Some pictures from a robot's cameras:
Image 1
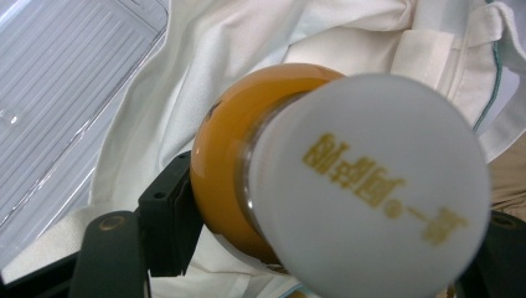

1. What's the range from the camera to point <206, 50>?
about 16.3 centimetres
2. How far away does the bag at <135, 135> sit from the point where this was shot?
about 17.5 centimetres
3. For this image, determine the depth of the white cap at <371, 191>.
about 5.0 centimetres
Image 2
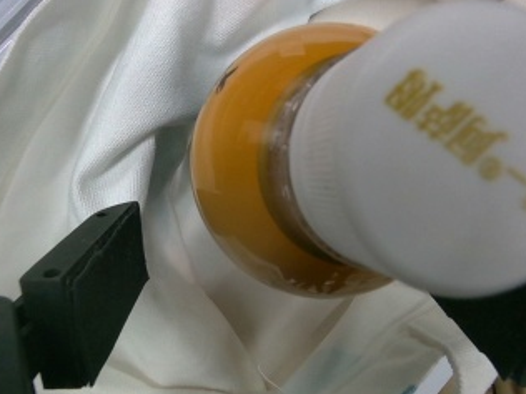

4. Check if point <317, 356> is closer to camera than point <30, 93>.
no
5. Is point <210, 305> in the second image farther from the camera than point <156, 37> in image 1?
no
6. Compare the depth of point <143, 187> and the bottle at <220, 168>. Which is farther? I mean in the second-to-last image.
point <143, 187>
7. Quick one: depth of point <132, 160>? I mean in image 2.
about 11.7 centimetres
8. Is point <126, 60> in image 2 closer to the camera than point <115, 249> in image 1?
no
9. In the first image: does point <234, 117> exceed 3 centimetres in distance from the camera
yes
